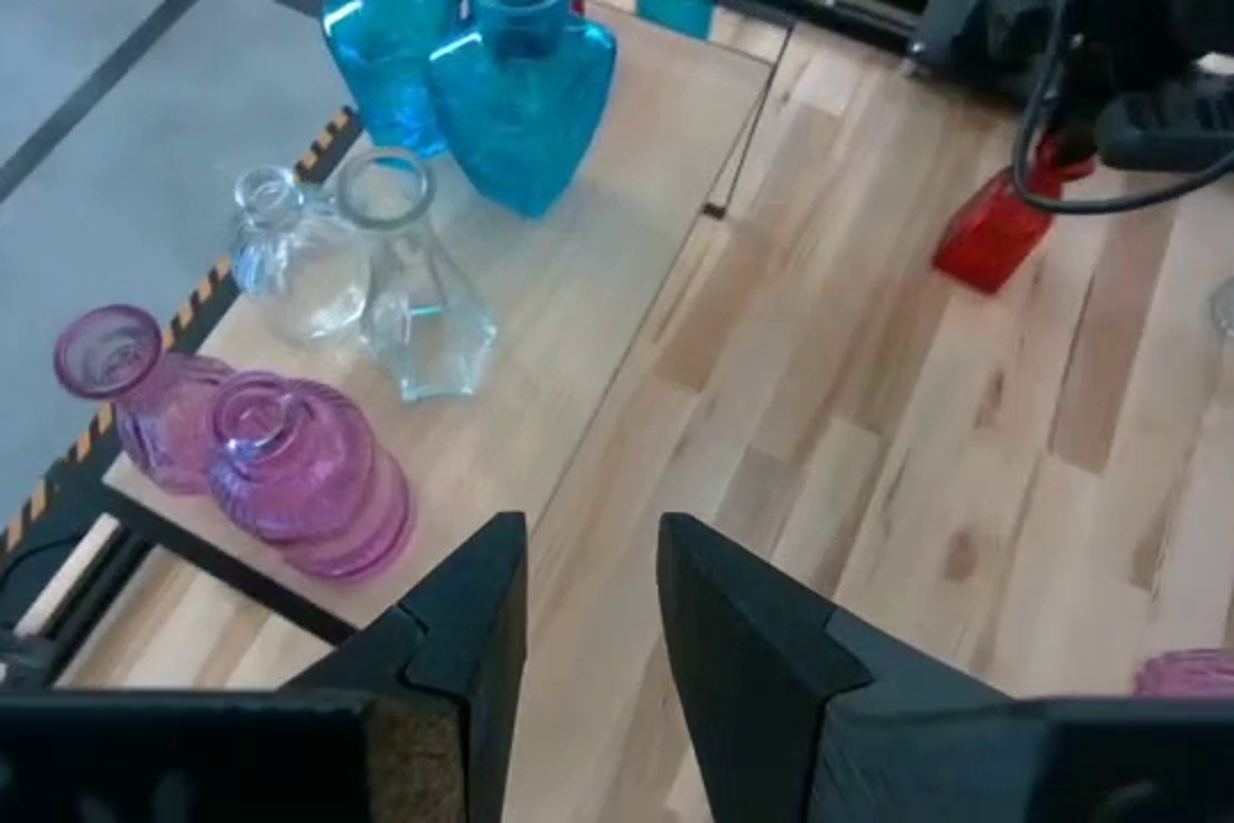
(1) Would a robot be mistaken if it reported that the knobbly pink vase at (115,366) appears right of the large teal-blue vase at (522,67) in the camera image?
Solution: yes
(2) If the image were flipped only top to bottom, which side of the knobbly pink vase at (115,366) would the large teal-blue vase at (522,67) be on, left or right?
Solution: right
